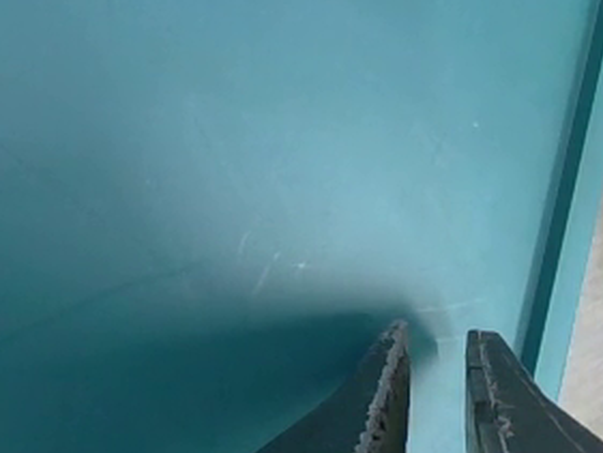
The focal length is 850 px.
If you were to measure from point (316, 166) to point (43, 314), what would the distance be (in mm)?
47

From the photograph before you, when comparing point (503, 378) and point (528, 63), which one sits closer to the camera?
point (503, 378)

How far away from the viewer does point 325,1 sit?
0.455 feet

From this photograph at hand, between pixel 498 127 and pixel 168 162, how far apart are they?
6.3 centimetres

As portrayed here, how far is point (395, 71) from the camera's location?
146mm

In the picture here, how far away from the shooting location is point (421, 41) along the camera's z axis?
0.483 feet

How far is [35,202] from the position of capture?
124 millimetres

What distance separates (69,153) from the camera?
0.12 m

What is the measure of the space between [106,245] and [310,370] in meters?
0.04

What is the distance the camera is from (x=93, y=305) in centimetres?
12.9

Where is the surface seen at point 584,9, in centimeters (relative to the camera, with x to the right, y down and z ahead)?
(5.7, -4.4, 16.3)

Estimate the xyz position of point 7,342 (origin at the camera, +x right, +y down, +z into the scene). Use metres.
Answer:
(-0.040, 0.016, 0.126)

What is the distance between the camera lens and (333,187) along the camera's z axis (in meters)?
0.14

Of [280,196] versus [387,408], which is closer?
[387,408]

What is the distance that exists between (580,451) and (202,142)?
0.245 ft

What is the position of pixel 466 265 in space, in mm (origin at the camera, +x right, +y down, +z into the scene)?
(31, 7, 156)

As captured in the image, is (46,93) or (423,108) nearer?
(46,93)

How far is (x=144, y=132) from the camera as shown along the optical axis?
0.423 feet

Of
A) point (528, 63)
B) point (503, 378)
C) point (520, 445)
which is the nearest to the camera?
point (520, 445)

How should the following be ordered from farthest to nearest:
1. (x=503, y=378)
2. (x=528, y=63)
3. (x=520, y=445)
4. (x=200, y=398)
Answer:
(x=528, y=63) > (x=200, y=398) > (x=503, y=378) > (x=520, y=445)

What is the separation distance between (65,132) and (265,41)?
3.3 centimetres

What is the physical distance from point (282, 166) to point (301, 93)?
12mm

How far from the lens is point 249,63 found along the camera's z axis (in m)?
0.13
